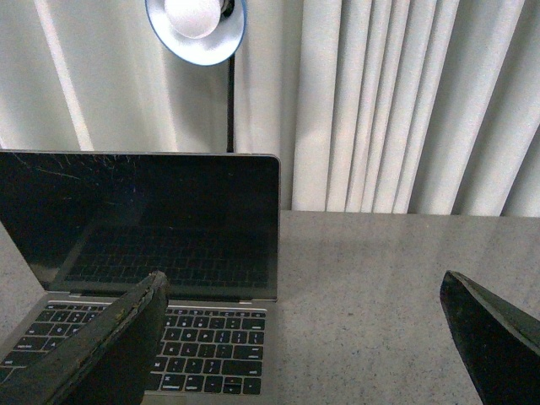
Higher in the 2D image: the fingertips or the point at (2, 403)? the fingertips
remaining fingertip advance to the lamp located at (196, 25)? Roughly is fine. 33 cm
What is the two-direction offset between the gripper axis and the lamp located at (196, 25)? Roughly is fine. left by 9 cm; up by 6 cm
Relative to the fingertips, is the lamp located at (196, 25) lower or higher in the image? higher
